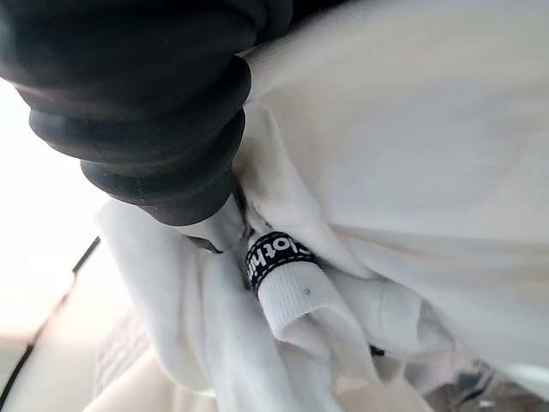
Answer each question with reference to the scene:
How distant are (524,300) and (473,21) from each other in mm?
101

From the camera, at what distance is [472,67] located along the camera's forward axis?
0.298 ft

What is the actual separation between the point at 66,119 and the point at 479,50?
12.7cm

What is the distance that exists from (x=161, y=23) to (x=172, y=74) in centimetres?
1.1

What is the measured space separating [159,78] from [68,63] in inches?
0.69

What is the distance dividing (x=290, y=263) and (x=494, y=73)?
0.306ft

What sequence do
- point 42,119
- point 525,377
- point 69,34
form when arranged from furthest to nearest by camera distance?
1. point 525,377
2. point 42,119
3. point 69,34

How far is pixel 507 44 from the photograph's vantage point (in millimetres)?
86

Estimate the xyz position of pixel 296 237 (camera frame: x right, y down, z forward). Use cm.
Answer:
(1.1, 0.6, 9.0)

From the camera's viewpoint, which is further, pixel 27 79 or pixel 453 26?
pixel 453 26

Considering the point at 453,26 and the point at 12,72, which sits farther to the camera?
the point at 453,26

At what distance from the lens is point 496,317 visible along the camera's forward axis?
10.1cm

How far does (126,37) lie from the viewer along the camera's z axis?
0.175ft

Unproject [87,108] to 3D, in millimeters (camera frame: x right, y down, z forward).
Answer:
(-43, -27, 68)

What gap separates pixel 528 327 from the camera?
101 millimetres

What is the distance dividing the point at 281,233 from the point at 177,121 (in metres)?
0.047

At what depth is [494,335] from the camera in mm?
104

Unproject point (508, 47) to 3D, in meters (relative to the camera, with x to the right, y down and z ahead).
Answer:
(0.079, -0.055, 0.086)

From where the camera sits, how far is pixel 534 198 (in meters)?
0.097

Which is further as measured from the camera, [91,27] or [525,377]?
[525,377]

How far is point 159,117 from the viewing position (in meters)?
0.071

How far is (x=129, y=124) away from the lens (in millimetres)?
71

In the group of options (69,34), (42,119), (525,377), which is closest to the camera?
(69,34)
